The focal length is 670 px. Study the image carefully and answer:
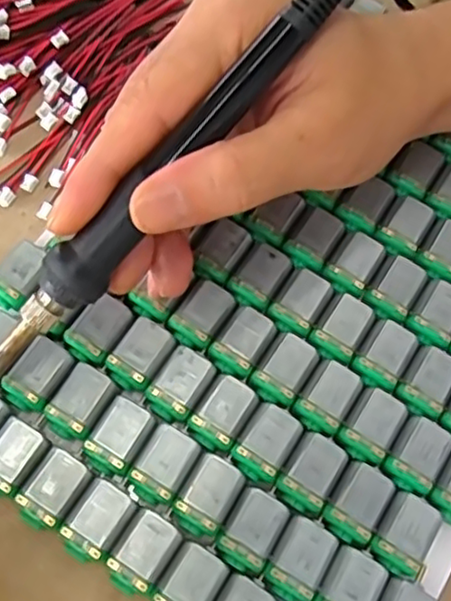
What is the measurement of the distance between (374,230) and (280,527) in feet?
0.410

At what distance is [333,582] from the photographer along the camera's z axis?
235 mm

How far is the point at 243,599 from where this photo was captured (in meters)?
0.230

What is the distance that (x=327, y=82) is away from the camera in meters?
0.206

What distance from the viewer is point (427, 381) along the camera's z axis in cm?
26.1

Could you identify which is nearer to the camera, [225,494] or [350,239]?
[225,494]

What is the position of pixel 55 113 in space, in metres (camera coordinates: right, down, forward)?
(-0.077, -0.085, 0.299)

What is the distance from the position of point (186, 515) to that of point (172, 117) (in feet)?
0.445

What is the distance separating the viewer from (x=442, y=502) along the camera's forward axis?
9.78 inches

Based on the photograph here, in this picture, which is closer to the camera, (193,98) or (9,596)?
(193,98)

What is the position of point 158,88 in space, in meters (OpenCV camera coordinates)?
(-0.021, -0.066, 0.204)

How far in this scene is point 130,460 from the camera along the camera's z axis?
24.4 centimetres

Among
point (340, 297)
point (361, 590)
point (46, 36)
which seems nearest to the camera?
point (361, 590)

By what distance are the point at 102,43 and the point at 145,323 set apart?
0.468 ft

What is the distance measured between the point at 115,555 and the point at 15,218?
0.145 m

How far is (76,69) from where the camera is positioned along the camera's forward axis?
1.003ft

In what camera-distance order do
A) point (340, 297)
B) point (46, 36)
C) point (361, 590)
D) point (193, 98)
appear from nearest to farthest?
point (193, 98) → point (361, 590) → point (340, 297) → point (46, 36)

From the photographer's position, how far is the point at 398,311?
26.9cm

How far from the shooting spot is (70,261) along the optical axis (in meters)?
0.212

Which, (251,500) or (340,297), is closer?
(251,500)

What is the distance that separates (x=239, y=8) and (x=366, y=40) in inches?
1.73

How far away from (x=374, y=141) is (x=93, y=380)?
13.2cm

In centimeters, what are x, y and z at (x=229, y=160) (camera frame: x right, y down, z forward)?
(0.1, -4.1, 19.7)
